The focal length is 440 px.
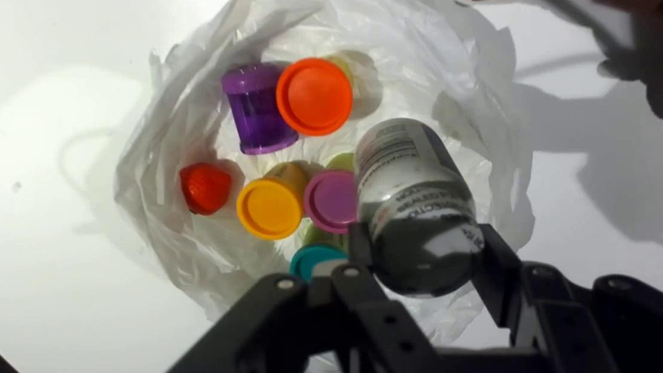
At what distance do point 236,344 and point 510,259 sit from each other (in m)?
0.087

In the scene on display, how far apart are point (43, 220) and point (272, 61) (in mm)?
310

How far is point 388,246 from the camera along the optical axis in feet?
0.520

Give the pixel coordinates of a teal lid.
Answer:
(315, 257)

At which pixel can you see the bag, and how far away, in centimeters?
(375, 21), 25.5 centimeters

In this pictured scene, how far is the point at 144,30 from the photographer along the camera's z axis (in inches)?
13.65

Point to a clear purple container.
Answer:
[261,111]

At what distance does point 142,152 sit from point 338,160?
5.71 inches

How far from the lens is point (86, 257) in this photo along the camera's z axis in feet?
1.543

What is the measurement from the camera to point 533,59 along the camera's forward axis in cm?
30.3

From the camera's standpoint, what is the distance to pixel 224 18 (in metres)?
0.266

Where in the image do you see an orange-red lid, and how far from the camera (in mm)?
(315, 97), 291 mm

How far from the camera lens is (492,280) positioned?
142 millimetres

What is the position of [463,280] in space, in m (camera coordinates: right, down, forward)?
(0.047, 0.034, 0.156)

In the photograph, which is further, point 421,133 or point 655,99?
point 655,99

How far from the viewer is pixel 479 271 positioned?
0.155 m

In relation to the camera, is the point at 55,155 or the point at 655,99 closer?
the point at 655,99

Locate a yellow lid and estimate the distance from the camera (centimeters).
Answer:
(271, 208), 33.5 centimeters

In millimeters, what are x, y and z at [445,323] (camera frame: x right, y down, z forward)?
(99, 118, 376)

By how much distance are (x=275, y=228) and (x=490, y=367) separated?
0.858ft

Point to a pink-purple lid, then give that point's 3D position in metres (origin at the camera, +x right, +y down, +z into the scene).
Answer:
(333,201), at (0.002, 0.011, 0.322)

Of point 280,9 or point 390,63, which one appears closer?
point 280,9

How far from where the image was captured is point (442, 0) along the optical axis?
0.976 feet
